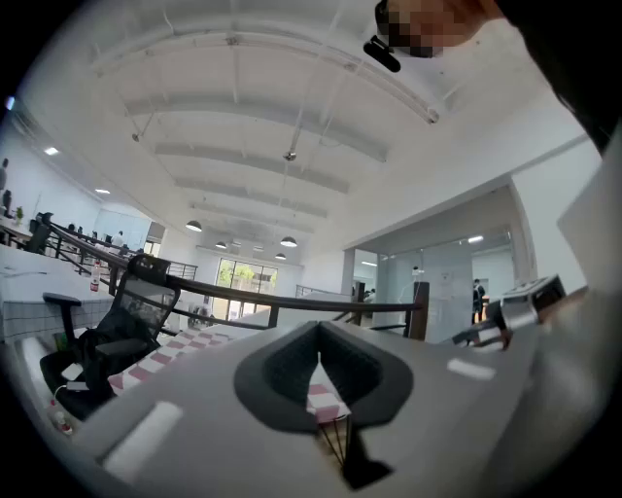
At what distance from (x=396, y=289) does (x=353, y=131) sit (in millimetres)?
4249

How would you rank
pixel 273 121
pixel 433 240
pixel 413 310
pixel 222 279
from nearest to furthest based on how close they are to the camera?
pixel 413 310
pixel 273 121
pixel 433 240
pixel 222 279

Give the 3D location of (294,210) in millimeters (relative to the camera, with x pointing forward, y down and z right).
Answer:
(4637, -1255, -572)

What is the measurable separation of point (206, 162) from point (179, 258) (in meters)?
3.79

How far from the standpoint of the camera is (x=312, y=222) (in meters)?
5.45

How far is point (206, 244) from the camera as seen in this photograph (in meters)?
5.50

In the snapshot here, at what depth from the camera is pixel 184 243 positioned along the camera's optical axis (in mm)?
4735

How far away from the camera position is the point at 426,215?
1.64 meters

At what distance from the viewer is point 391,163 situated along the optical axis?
7.246 feet

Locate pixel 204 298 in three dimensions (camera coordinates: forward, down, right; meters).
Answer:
(5.166, 2.048, -4.520)

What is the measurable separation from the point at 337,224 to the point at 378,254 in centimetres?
177.8

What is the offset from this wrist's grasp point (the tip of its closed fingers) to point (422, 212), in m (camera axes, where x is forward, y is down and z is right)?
(1.492, -0.527, 1.400)

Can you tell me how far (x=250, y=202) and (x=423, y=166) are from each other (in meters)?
4.69

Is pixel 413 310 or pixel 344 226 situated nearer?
pixel 413 310

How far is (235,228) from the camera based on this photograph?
5717mm

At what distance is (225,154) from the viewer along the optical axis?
2877 millimetres

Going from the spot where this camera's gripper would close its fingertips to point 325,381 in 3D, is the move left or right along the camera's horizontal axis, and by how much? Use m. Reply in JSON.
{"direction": "right", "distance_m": 0.044}

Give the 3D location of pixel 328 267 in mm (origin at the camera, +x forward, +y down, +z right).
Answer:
(4678, 604, 495)

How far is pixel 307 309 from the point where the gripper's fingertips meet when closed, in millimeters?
1028

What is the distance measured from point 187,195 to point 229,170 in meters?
2.44

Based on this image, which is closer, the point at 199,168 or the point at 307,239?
the point at 199,168

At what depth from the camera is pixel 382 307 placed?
4.124 feet

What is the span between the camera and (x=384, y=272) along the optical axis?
449.0 centimetres

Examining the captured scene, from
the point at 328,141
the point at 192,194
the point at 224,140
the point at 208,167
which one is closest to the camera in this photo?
the point at 328,141

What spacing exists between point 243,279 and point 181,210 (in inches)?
141.34

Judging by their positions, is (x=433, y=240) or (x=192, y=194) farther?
(x=192, y=194)

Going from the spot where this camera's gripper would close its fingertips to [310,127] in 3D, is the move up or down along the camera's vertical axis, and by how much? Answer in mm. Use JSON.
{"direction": "up", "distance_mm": 2035}
